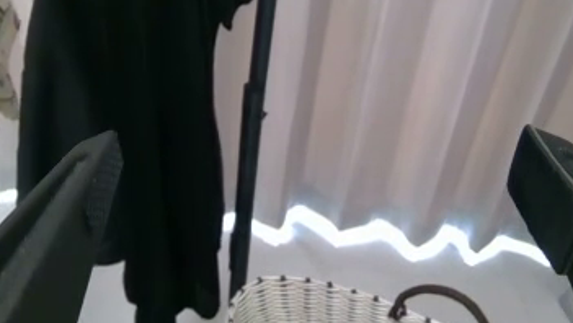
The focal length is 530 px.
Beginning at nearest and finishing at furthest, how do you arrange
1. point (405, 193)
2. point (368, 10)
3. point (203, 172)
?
point (203, 172) < point (368, 10) < point (405, 193)

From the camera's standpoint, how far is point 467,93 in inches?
51.06

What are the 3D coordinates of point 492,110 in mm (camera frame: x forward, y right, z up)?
(1342, 520, 131)

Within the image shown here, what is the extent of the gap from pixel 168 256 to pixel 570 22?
1.05 m

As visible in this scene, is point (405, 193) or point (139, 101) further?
point (405, 193)

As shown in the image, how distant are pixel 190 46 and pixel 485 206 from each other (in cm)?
117.7

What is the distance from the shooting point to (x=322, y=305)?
2.576 ft

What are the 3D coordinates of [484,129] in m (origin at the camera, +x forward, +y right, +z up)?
(1.377, 0.512, 0.083)

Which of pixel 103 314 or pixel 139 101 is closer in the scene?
pixel 139 101

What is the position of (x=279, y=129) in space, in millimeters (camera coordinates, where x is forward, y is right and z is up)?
(1355, -17, 82)

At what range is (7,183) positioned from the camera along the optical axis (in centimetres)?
147.1

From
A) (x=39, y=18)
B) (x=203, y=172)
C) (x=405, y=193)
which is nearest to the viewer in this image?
(x=39, y=18)

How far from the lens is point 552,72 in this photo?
127.2 centimetres

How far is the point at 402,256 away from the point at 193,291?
3.010 feet

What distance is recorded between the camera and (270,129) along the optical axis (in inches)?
53.29

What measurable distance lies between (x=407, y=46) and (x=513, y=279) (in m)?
0.75

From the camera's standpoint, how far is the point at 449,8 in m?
1.19

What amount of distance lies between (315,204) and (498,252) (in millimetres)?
563

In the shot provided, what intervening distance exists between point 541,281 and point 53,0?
1483 mm

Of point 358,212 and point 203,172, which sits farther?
point 358,212

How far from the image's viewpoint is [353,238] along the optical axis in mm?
1525

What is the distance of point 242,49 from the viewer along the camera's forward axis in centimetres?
122.2

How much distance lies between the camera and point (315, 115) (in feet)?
4.46
